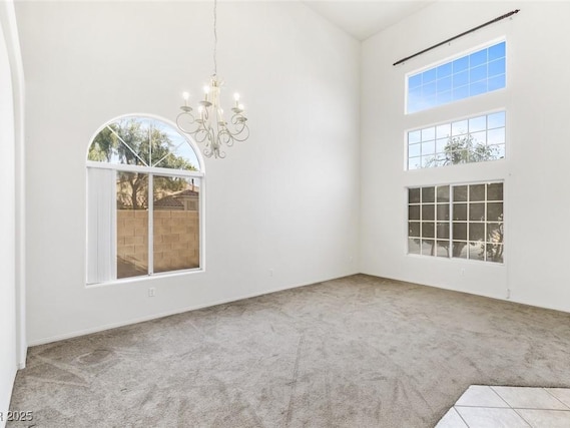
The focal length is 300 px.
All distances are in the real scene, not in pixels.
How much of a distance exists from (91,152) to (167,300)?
2.17 meters

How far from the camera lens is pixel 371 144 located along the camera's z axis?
272 inches

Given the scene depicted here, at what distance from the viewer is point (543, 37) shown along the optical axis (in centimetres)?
447

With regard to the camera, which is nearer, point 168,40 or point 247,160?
point 168,40

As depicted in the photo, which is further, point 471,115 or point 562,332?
point 471,115

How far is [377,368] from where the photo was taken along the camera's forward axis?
9.05 feet

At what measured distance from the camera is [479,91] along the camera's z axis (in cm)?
531

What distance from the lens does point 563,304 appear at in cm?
426

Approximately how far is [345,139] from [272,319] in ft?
14.5

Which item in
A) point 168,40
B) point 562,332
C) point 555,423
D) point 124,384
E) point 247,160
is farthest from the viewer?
point 247,160

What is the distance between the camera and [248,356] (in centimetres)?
306

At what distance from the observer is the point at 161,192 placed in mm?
4420

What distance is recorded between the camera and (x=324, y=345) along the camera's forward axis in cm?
327

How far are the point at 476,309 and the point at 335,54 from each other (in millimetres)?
5728

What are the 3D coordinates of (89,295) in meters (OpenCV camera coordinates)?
(-2.34, 0.98, 3.70)

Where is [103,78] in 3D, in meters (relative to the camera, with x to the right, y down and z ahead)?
(-2.23, -1.67, 3.80)

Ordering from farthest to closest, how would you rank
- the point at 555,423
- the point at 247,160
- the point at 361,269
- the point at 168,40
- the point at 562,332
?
the point at 361,269 > the point at 247,160 > the point at 168,40 > the point at 562,332 > the point at 555,423

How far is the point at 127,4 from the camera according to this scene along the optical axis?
13.1 feet

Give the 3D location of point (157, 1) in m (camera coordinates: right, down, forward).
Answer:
(-1.74, -2.92, 4.20)

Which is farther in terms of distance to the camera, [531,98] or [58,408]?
[531,98]

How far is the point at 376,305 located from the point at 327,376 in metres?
2.30

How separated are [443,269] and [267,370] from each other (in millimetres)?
4362

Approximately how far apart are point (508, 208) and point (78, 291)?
6.35m
